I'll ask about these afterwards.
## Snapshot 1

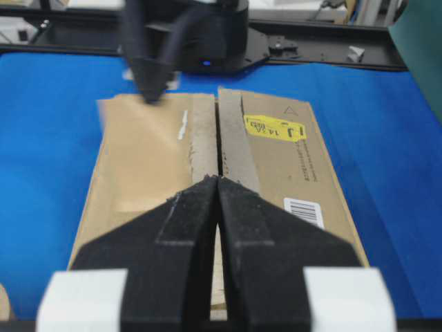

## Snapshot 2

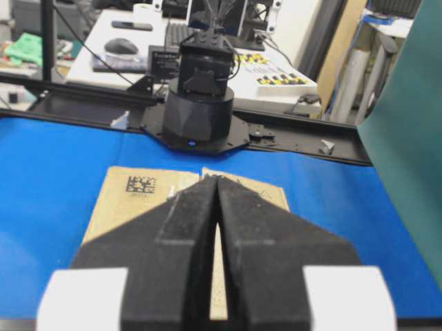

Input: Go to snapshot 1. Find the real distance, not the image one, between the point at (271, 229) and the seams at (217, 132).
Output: They're about 333 mm apart.
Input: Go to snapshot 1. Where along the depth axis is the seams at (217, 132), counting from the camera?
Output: It's roughly 435 mm from the lens.
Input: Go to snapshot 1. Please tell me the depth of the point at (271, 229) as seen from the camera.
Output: Depth: 106 mm.
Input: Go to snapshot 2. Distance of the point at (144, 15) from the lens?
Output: I'd estimate 1590 mm.
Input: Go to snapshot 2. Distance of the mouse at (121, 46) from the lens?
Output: That's 1247 mm.
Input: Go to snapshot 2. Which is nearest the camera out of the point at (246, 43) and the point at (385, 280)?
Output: The point at (385, 280) is in front.
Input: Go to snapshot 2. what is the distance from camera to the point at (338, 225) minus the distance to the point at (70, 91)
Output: Just about -245 mm.
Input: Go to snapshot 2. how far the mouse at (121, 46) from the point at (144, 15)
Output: The distance is about 399 mm.
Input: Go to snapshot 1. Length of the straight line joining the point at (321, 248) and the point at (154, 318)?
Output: Somewhere around 39 mm.
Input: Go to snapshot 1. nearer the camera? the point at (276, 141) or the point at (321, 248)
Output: I'd say the point at (321, 248).
